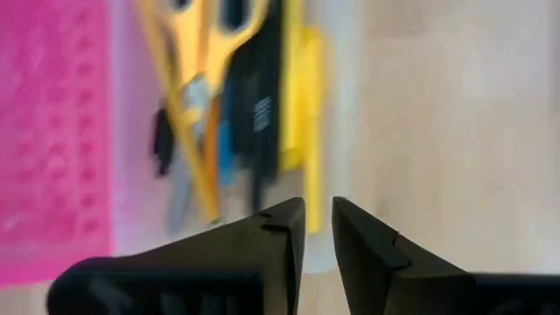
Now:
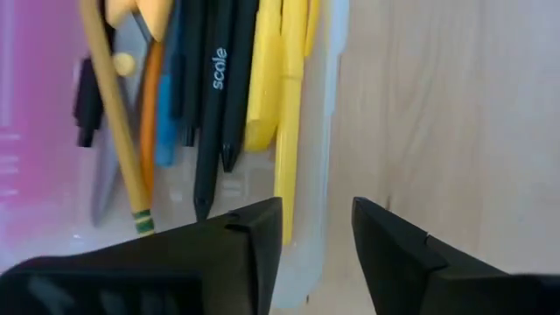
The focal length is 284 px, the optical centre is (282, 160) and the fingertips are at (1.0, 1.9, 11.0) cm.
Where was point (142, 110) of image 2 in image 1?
[207, 146]
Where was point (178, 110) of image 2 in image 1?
[235, 145]
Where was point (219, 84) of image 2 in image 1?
[263, 125]
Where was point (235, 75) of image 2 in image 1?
[274, 118]
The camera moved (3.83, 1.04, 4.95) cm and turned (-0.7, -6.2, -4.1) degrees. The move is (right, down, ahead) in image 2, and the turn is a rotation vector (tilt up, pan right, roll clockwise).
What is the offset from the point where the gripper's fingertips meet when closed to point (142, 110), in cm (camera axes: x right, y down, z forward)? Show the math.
Match in image 1: (207, 146)
Lens distortion: small
Without the rotation = (207, 146) rotated by (0.7, 6.2, 4.1) degrees = (240, 139)
Parallax in x = 240 - 142 = 98 px
Pixels from centre = 240 - 282 = -42 px
Depth = (focal length * move right - pixels from centre * move ahead) / parallax = (284 * 3.83 - (-42) * 4.95) / 98 = (1087.72 - (-207.9)) / 98 = 1295.62 / 98 = 13.2 cm
Right of the camera = (x - centre x) * depth / focal length = (142 - 282) * 13.2 / 284 = -6.5 cm
Down from the camera = (y - centre y) * depth / focal length = (110 - 160) * 13.2 / 284 = -2.3 cm
Offset = (right, down, depth) - fingertips = (-6.5, -2.3, 13.2) - (1.0, 1.9, 11.0) = (-7.5, -4.2, 2.2) cm
If I closed now, would that point be between the fingertips? no
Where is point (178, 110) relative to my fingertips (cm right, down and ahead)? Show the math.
Match in image 1: (235, 145)
Lens distortion: small
Without the rotation = (235, 145) rotated by (0.7, 6.2, 4.1) degrees = (267, 140)
Parallax in x = 267 - 178 = 89 px
Pixels from centre = 267 - 282 = -15 px
Depth = (focal length * move right - pixels from centre * move ahead) / parallax = (284 * 3.83 - (-15) * 4.95) / 89 = (1087.72 - (-74.25)) / 89 = 1161.97 / 89 = 13.1 cm
Right of the camera = (x - centre x) * depth / focal length = (178 - 282) * 13.1 / 284 = -4.8 cm
Down from the camera = (y - centre y) * depth / focal length = (110 - 160) * 13.1 / 284 = -2.3 cm
Offset = (right, down, depth) - fingertips = (-4.8, -2.3, 13.1) - (1.0, 1.9, 11.0) = (-5.8, -4.2, 2.1) cm
If I closed now, would that point be between the fingertips? no
